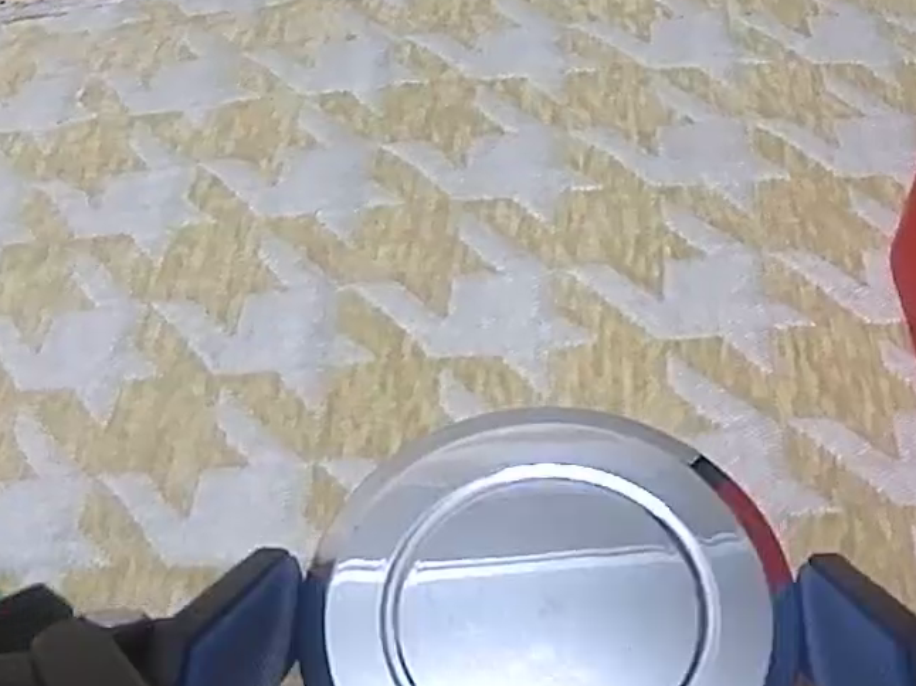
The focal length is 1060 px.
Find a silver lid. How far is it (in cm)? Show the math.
Pixel: (548, 608)
Edges: (321, 608), (773, 638)
Apparent span = sqrt((773 - 321)**2 + (638 - 608)**2) = 453 px
Real span ~ 5.9 cm
Depth = focal length * real span / apparent span = 1060 * 5.9 / 453 = 13.8 cm
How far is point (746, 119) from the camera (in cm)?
25.5
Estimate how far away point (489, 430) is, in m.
0.151
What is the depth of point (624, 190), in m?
0.240
